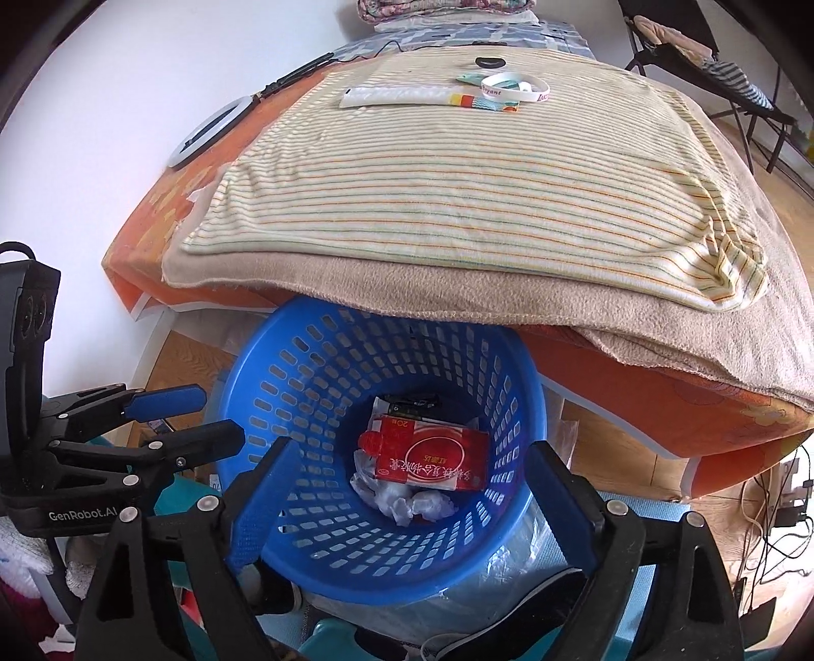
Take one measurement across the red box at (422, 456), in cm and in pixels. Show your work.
True size ≈ 7.9 cm
Edges: (419, 487), (427, 420)
Size in the image = √((427 - 419)² + (487 - 420)²) = 67 px
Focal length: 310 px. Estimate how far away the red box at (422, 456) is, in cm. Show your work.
Depth = focal length × true size / size in the image = 310 × 7.9 / 67 = 36.6 cm
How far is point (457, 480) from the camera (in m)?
0.342
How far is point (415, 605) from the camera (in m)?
0.321
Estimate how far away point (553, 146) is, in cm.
18.0
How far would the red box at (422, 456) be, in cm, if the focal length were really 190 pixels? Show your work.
Depth = focal length × true size / size in the image = 190 × 7.9 / 67 = 22.4 cm
